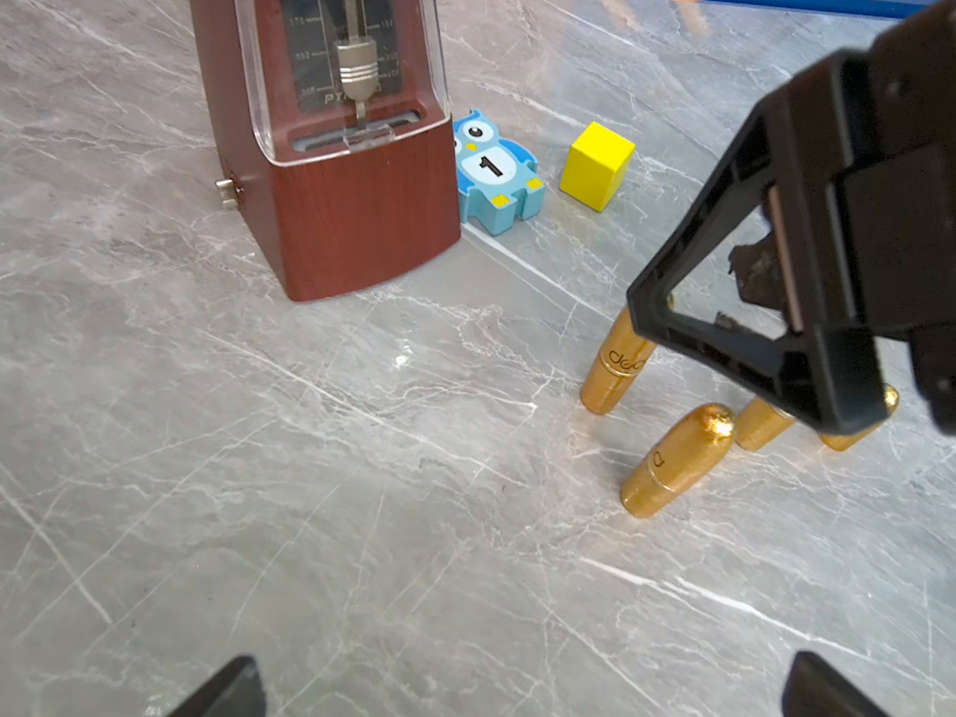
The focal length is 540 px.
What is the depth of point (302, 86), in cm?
19.2
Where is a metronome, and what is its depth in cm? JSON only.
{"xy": [314, 17], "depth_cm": 18.1}
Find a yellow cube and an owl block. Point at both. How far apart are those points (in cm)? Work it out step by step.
Yellow cube: at (600, 152), depth ~ 29.8 cm
Owl block: at (499, 168), depth ~ 29.2 cm
Gap in the image plane ~ 5.7 cm
Depth gap = 29.8 - 29.2 = 0.6 cm
Distance = sqrt(gap in the image plane**2 + depth gap**2) = sqrt(5.7**2 + 0.6**2) = 5.7 cm
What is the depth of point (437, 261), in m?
0.276
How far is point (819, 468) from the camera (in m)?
0.260
